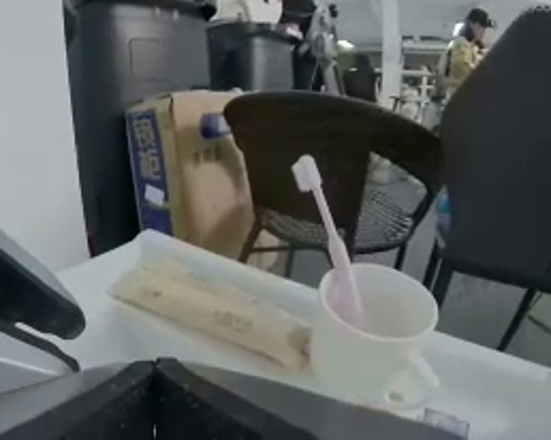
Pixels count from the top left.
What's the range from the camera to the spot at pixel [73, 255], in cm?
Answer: Around 56cm
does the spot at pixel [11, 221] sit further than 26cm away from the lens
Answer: Yep
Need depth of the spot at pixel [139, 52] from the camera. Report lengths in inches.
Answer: Around 31in
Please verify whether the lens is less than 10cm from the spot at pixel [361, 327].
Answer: Nope
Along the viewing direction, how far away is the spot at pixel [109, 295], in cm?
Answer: Around 31cm
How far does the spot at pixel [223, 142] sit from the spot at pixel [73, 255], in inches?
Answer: Around 20in
